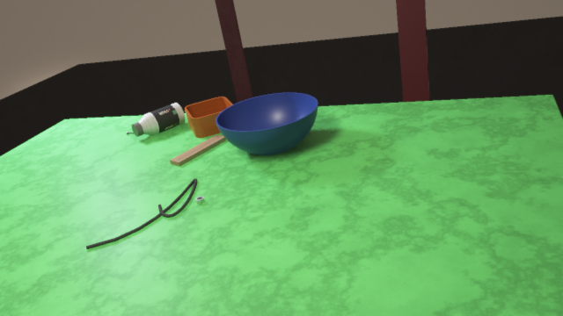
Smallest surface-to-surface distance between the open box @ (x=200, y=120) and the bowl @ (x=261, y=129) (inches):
2.3
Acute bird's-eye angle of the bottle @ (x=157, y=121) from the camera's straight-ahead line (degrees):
55
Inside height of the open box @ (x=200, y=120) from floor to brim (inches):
1.6
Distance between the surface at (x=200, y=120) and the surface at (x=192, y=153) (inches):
3.9
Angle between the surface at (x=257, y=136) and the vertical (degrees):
15
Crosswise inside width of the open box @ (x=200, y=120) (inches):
3.5
